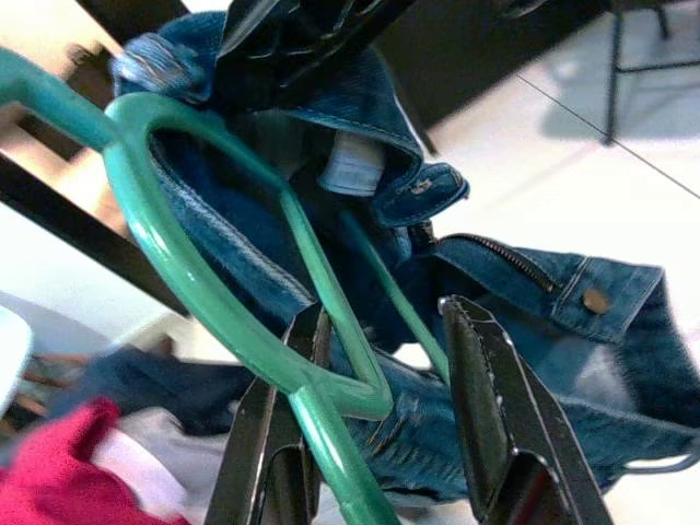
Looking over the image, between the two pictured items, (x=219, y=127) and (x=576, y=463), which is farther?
(x=219, y=127)

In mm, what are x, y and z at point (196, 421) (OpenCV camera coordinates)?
(-136, 145, 392)

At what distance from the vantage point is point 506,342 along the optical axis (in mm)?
86

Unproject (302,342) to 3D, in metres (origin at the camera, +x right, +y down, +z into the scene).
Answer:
(-0.009, 0.017, 0.088)

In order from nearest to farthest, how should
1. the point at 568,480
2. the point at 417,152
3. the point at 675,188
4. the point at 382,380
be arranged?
the point at 568,480, the point at 382,380, the point at 417,152, the point at 675,188

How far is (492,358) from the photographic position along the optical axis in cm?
8.2

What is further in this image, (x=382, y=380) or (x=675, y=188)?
(x=675, y=188)

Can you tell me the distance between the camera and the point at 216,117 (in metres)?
0.122

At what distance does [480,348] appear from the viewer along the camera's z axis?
8.5cm

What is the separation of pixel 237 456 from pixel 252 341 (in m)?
0.017

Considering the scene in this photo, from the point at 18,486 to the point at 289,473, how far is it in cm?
32.8

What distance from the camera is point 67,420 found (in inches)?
13.94

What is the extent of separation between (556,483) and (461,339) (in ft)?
0.120

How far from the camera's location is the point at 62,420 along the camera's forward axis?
35.8 centimetres

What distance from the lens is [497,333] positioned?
0.292ft

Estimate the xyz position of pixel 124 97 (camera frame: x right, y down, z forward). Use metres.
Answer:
(-0.047, -0.034, 0.093)

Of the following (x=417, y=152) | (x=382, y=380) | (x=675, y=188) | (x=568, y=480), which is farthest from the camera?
(x=675, y=188)

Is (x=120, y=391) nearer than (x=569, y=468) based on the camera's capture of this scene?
No

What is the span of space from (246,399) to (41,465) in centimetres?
32.4

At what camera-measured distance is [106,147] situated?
0.250 feet

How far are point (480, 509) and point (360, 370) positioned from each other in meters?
0.039

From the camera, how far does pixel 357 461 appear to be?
0.071 m
